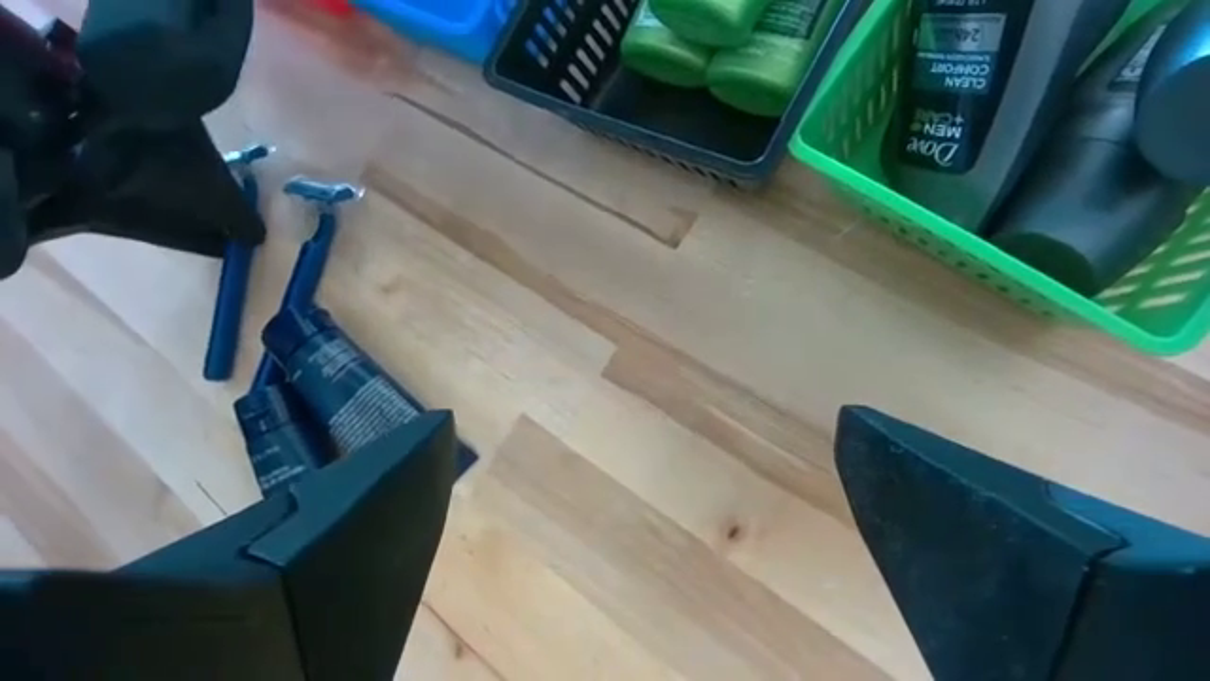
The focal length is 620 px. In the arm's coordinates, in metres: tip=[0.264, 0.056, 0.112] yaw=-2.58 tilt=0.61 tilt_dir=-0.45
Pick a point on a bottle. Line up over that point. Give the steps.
Bottle: at (968, 86)
Spot straight below the gripper: (749, 436)
Error right in the picture ≈ 0.068 m
Error up in the picture ≈ 0.094 m
Picture right, in the arm's axes = (cos(yaw), sin(yaw)) = (cos(-2.58), sin(-2.58)) = (-0.846, -0.533)
Picture up, in the arm's axes = (-sin(yaw), cos(yaw)) = (0.533, -0.846)
Move = error right × picture right + error up × picture up = 0.068 × (-0.846, -0.533) + 0.094 × (0.533, -0.846) = (-0.007, -0.116) m
Goal = tip + move = (0.264, 0.056) + (-0.007, -0.116) = (0.257, -0.060) m
Length of the move = √((-0.007)² + (-0.116)²) = 0.116 m
Lined up before the move (within 0.02 m)? 0.116 ≥ 0.02, so no
